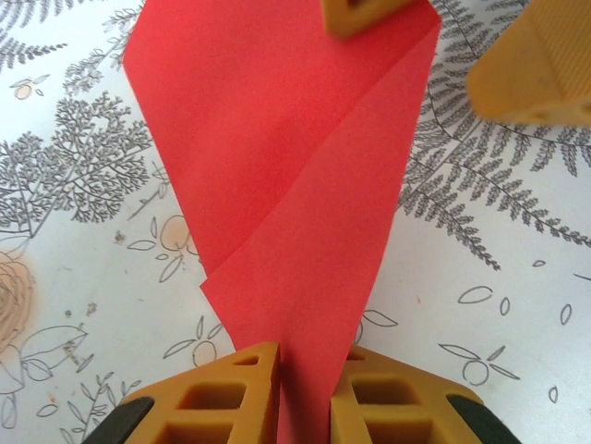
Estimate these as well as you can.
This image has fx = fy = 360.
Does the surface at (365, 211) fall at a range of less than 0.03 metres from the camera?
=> No.
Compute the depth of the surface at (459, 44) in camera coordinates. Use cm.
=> The surface at (459, 44) sits about 12.5 centimetres away.
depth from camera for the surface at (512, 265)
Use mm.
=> The camera is 105 millimetres from the surface at (512, 265).
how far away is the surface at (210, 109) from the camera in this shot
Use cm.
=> It's roughly 13.2 centimetres from the lens.
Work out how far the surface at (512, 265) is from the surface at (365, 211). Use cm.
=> Around 6.1 centimetres.
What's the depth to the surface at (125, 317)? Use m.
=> Depth: 0.123 metres.
